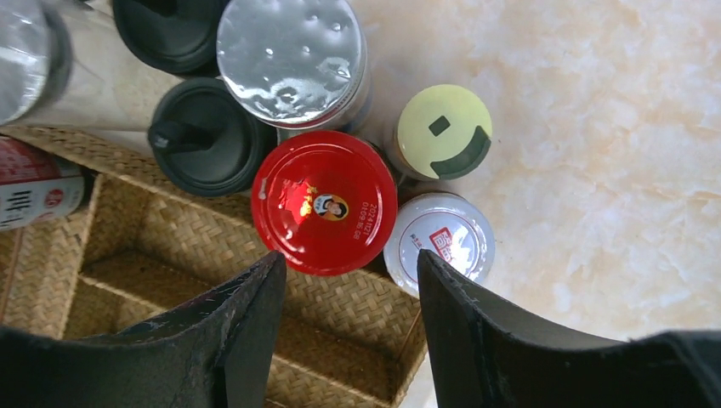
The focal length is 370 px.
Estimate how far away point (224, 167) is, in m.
0.19
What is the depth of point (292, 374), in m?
0.33
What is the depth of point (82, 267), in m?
0.26
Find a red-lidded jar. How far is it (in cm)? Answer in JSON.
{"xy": [324, 200], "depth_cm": 16.1}
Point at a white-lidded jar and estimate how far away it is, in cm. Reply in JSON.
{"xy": [292, 42], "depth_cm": 13.8}
